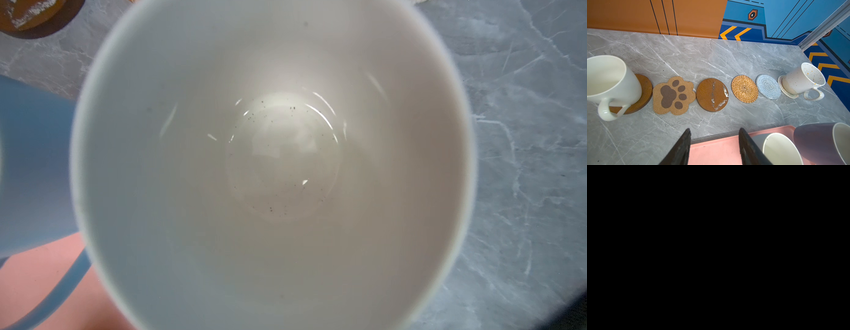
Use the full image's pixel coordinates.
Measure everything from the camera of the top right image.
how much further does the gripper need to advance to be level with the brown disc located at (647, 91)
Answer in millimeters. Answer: Approx. 166 millimeters.
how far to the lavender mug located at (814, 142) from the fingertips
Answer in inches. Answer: 10.3 inches away.
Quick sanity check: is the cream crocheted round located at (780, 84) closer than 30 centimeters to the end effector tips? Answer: No
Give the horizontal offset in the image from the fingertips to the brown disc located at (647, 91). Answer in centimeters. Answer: 19.3 centimeters left.
